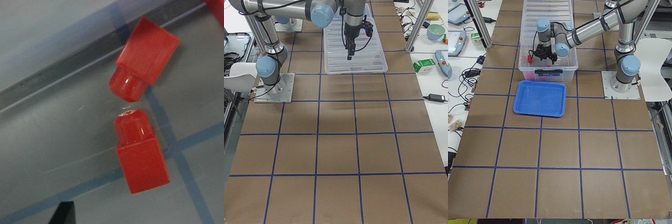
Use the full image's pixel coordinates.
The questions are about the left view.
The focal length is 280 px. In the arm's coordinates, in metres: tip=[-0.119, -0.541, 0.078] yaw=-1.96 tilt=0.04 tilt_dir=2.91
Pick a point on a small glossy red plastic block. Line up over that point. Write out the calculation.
Small glossy red plastic block: pixel (141, 156)
Where the gripper would land: (154, 175)
Gap right in the picture ≈ -0.009 m
Gap up in the picture ≈ 0.014 m
Picture right, in the arm's axes = (cos(yaw), sin(yaw)) = (cos(-1.96), sin(-1.96)) = (-0.379, -0.925)
Picture up, in the arm's axes = (-sin(yaw), cos(yaw)) = (0.925, -0.379)
Move = gap right × picture right + gap up × picture up = -0.009 × (-0.379, -0.925) + 0.014 × (0.925, -0.379) = (0.016, 0.003) m
New position = tip + move = (-0.119, -0.541) + (0.016, 0.003) = (-0.103, -0.538) m
Length of the move = √(0.016² + 0.003²) = 0.016 m
Already lined up (within 0.02 m)? 0.016 < 0.02, so yes
